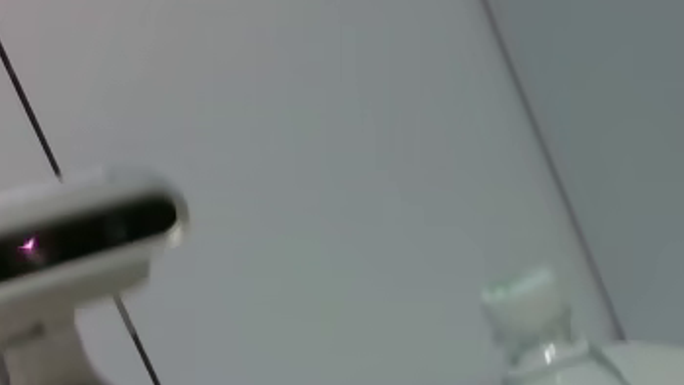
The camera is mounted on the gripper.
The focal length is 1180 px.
Hey, how wide's the bottle cap located at 520,305?
Edge to edge, the bottle cap located at 520,305 spans 3.0 cm.
Find the depth of the bottle cap located at 520,305.
The z-distance from the camera to the bottle cap located at 520,305 is 45.1 cm.
